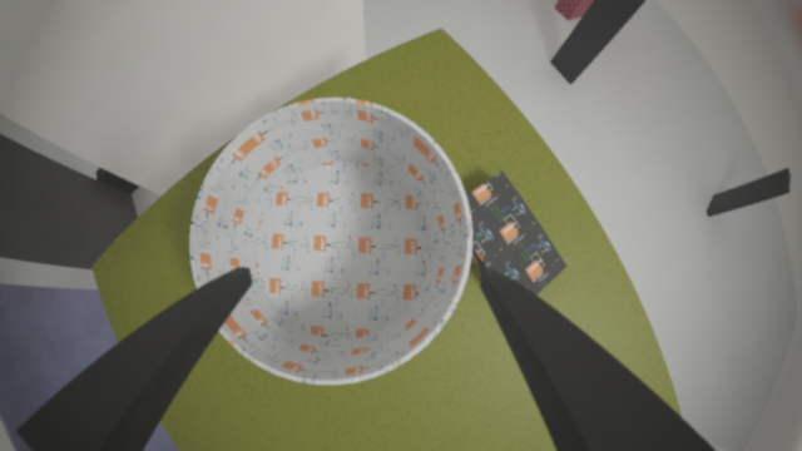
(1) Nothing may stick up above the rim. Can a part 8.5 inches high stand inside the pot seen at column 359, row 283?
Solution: No.
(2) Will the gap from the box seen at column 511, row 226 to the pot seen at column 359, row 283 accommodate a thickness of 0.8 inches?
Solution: No.
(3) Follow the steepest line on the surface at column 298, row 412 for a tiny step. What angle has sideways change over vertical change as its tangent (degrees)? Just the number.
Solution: 90
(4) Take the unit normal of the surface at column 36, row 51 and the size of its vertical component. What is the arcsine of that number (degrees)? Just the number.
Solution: 0
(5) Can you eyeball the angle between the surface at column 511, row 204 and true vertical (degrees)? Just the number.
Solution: 90
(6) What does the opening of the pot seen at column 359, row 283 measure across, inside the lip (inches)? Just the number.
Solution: 9.5
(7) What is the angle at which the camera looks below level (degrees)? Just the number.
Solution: 79
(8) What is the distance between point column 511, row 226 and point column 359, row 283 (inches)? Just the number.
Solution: 7.6
